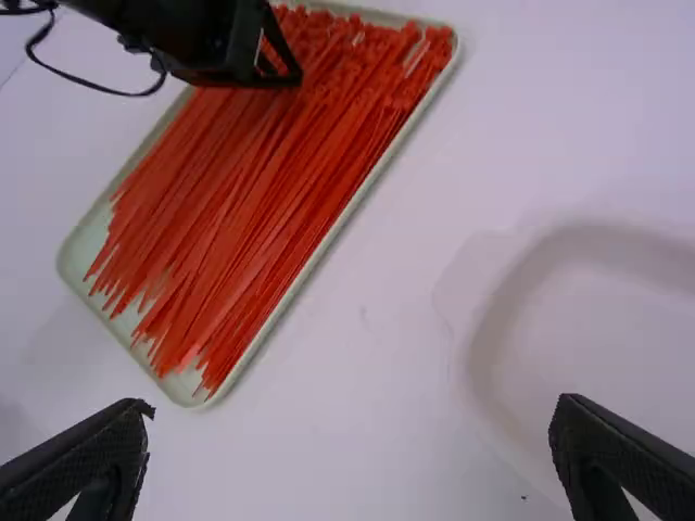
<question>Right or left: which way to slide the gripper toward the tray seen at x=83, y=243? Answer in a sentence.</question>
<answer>Relative to the end effector, the tray seen at x=83, y=243 falls on the left.</answer>
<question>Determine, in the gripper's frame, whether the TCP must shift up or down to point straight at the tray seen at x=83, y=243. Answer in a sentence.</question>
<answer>To aim directly at the tray seen at x=83, y=243, the end effector must shift, in its own frame, down.</answer>
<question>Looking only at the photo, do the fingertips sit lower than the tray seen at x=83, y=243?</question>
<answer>Yes.</answer>
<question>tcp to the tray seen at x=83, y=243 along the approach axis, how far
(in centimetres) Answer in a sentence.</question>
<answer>Ignoring sideways offset, the tray seen at x=83, y=243 is ahead of the fingertips along the tool axis by 32.0 centimetres.</answer>
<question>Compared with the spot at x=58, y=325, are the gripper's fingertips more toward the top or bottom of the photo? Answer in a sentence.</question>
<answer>The gripper's fingertips are nearer the bottom of the photo than the spot at x=58, y=325.</answer>
